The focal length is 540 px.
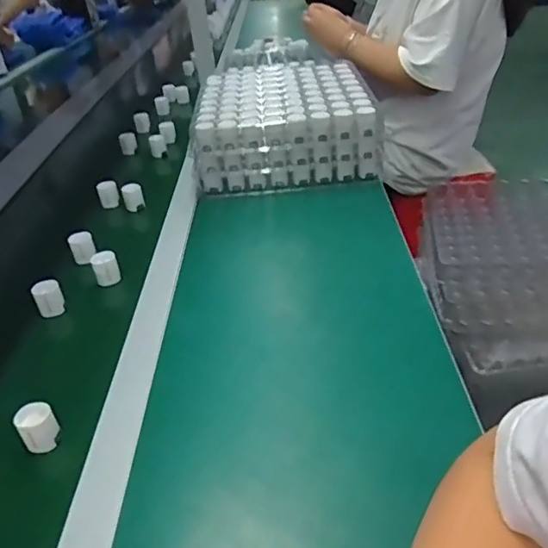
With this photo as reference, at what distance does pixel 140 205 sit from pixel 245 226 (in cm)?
20.4

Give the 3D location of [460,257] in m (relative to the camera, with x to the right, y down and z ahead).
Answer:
(0.334, -0.030, 0.960)

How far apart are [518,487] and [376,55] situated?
1153 mm

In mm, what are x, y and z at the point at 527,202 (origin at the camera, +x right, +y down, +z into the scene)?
(493, -140, 1043)

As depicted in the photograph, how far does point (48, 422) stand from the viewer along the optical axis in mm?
486

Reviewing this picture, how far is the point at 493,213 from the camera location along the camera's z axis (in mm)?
1075

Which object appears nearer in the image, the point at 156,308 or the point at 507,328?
the point at 156,308

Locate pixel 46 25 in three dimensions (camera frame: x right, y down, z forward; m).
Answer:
(-0.946, -1.032, 2.228)

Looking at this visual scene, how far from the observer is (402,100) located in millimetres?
1243

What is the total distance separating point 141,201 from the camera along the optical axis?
2.854 ft

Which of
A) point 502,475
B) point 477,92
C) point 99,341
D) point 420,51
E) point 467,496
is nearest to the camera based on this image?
point 502,475

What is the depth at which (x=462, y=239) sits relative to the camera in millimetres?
1031

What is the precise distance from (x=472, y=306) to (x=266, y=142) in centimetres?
43.6

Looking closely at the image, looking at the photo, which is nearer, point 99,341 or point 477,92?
point 99,341

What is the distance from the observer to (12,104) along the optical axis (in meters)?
1.756

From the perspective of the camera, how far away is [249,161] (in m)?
0.857

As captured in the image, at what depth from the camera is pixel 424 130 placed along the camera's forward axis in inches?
50.84

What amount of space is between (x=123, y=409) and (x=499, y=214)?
843 mm

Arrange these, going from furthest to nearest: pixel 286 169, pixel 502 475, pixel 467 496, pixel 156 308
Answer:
pixel 286 169 > pixel 156 308 > pixel 467 496 > pixel 502 475

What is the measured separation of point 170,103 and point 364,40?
1.618 ft

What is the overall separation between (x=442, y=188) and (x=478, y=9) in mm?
385

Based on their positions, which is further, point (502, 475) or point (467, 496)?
point (467, 496)

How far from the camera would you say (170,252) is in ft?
2.360
